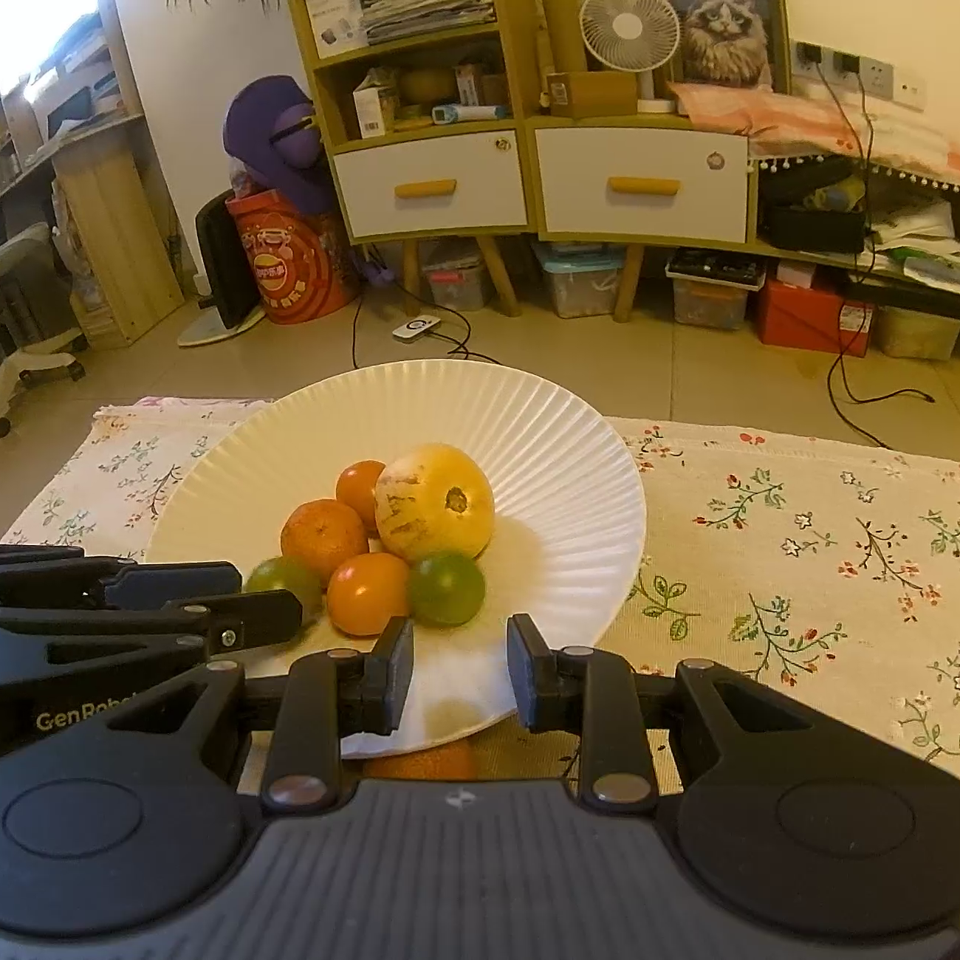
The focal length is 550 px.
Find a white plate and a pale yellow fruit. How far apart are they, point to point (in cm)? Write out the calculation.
White plate: pixel (563, 554), depth ≈ 20.4 cm
Pale yellow fruit: pixel (436, 501), depth ≈ 21.0 cm
Difference across the image ≈ 5.2 cm
Depth difference = 21.0 - 20.4 = 0.6 cm
Straight-line distance = √(difference across the image² + depth difference²) = √(5.2² + 0.6²) = 5.2 cm
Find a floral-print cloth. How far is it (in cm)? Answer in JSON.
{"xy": [883, 588], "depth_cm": 18.3}
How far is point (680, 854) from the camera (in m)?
0.04
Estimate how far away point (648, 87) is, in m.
0.76
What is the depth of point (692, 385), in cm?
84.3
